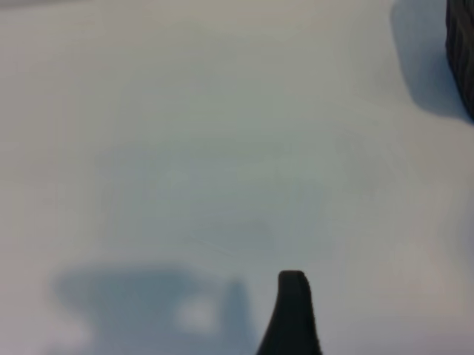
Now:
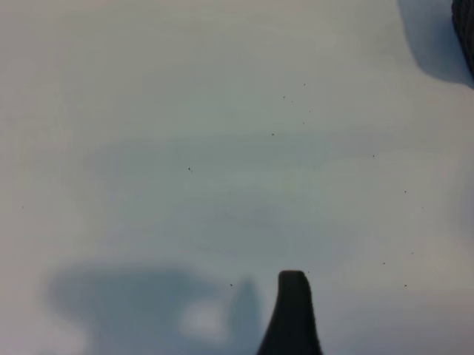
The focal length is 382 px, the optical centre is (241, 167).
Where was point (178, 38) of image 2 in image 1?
[185, 93]
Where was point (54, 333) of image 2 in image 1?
out of view
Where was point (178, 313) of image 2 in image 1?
out of view
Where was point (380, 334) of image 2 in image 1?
out of view
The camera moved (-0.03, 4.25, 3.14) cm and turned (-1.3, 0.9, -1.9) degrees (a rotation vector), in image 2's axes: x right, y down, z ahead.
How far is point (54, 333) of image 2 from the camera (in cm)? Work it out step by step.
Same point in image 1: out of view, so can't triangulate
Depth by eye ≈ 31.6 cm
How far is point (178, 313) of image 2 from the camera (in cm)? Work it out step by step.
Same point in image 1: out of view, so can't triangulate
Depth by eye ≈ 32.7 cm
